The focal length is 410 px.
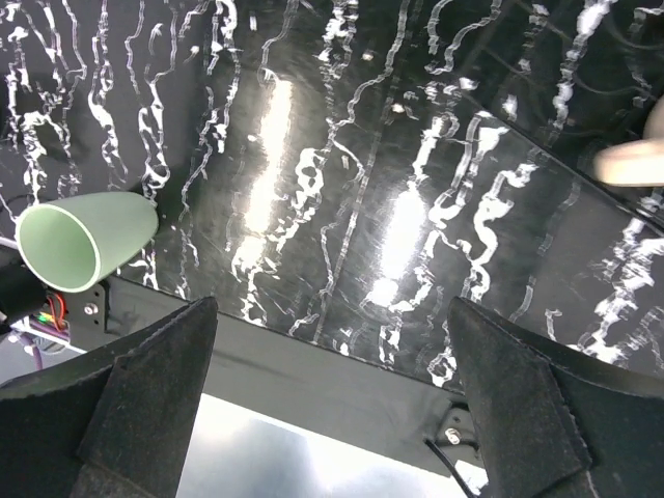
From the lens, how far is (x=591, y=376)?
0.07 m

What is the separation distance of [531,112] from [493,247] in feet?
0.39

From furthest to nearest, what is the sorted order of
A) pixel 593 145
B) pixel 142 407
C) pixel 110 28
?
1. pixel 110 28
2. pixel 593 145
3. pixel 142 407

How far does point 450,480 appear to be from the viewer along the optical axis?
1.570 ft

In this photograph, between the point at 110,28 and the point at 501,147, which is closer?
the point at 501,147

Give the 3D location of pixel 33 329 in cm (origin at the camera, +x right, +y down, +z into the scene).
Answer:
(-39.3, 9.9, 52.2)

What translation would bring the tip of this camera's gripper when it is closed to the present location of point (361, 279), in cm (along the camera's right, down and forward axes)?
(2.7, 0.7, 26.2)

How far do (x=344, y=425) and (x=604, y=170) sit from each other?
373mm

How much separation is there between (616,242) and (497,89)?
170 millimetres

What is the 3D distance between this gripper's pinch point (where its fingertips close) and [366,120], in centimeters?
24.9

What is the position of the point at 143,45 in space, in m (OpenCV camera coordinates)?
(-0.177, -0.191, 0.369)

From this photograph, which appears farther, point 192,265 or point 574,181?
point 192,265

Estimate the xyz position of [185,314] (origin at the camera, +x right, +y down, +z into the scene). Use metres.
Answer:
(-0.045, 0.018, 0.121)

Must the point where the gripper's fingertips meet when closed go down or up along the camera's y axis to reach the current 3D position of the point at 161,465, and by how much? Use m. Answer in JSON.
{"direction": "down", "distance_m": 0.034}

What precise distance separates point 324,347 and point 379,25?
31.6cm

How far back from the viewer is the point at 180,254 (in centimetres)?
44.1

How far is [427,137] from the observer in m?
0.35

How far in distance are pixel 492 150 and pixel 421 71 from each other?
0.294ft

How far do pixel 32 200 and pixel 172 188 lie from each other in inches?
7.06

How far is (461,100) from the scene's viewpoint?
336 millimetres

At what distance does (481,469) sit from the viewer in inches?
17.99

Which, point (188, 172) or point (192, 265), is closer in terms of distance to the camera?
point (188, 172)

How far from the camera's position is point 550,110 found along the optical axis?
1.071 feet

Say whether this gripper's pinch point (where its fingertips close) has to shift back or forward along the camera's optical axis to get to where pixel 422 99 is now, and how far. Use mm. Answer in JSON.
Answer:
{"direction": "forward", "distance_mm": 192}

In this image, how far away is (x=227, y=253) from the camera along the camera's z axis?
1.409 feet

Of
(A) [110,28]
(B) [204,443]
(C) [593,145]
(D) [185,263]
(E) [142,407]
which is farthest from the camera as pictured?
(B) [204,443]

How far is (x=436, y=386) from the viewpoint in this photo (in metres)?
0.44
